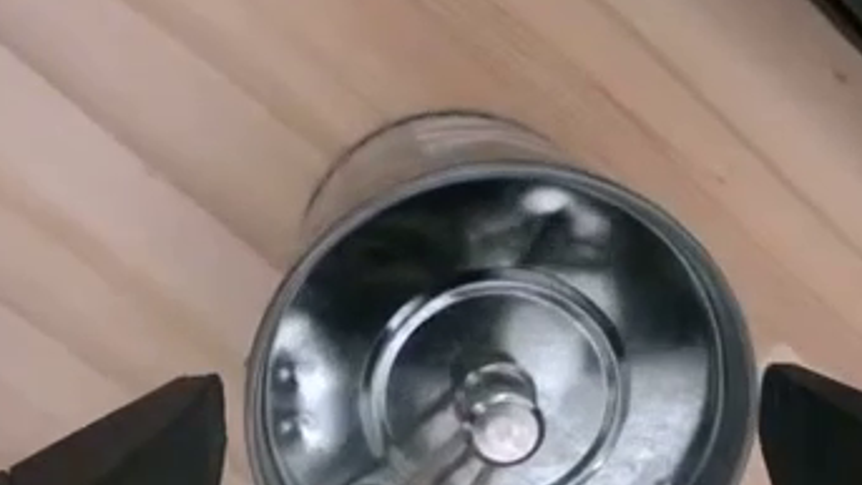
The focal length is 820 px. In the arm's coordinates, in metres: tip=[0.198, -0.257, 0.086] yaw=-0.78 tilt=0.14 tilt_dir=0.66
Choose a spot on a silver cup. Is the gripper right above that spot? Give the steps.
Silver cup: pixel (491, 408)
Where the gripper would land: (492, 371)
Gap right in the image ≈ 0.000 m
Gap up in the image ≈ -0.004 m
Image right, in the arm's axes = (cos(yaw), sin(yaw)) = (cos(-0.78), sin(-0.78)) = (0.711, -0.703)
Image up, in the arm's axes = (-sin(yaw), cos(yaw)) = (0.703, 0.711)
Move = gap right · image right + gap up · image up = 0.000 · (0.711, -0.703) + (-0.004) · (0.703, 0.711) = (-0.003, -0.003) m
New position = tip + move = (0.198, -0.257) + (-0.003, -0.003) = (0.195, -0.260) m
Length of the move = √((-0.003)² + (-0.003)²) = 0.004 m
Lined up (within 0.02 m)? 0.004 < 0.02, so yes
